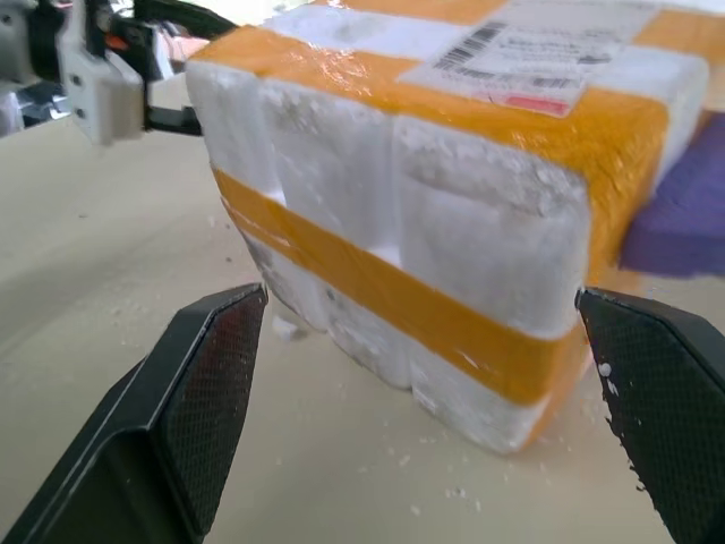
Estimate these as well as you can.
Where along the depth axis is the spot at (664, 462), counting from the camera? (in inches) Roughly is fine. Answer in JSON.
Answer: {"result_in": 3}
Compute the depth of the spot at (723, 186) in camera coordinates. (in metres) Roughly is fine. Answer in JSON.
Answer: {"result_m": 0.16}
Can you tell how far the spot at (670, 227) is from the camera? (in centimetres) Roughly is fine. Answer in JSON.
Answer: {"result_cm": 15}
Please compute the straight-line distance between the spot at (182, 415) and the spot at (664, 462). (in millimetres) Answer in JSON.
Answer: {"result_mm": 76}
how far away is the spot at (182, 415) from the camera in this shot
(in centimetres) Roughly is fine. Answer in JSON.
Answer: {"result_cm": 6}
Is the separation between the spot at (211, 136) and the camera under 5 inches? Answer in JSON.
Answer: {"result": false}
